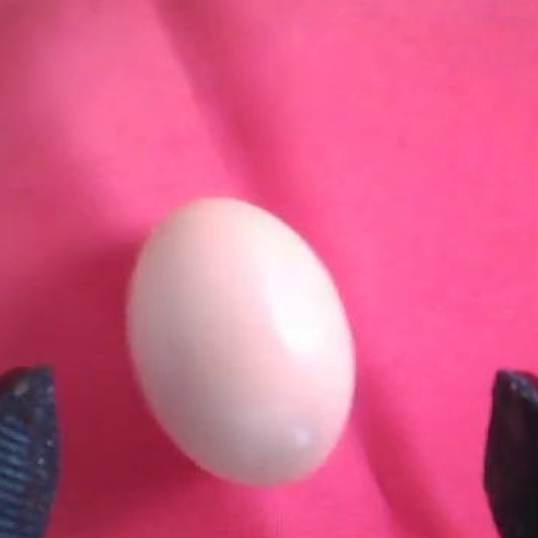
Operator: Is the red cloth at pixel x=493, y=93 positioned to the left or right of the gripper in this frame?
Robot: right
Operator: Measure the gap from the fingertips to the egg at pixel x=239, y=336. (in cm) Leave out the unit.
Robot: 1.9
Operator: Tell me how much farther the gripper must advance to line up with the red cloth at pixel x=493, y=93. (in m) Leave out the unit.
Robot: 0.081
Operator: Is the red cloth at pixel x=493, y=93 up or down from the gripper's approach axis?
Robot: up
